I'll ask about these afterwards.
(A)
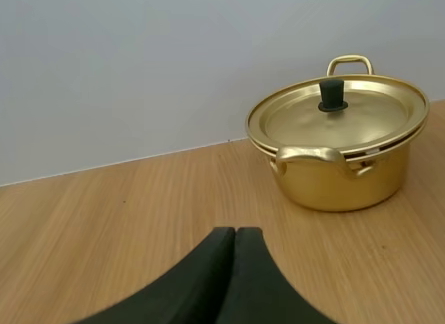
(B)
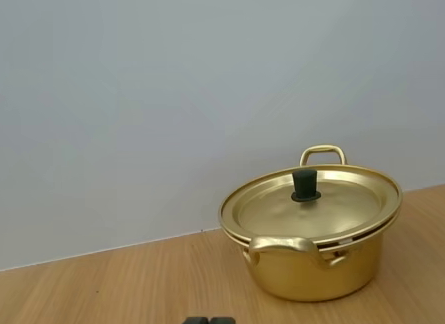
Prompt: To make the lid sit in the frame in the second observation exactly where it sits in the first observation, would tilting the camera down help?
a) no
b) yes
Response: b) yes

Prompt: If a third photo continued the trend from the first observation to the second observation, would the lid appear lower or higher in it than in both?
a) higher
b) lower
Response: b) lower

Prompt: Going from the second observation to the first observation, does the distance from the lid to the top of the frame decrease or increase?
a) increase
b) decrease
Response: b) decrease

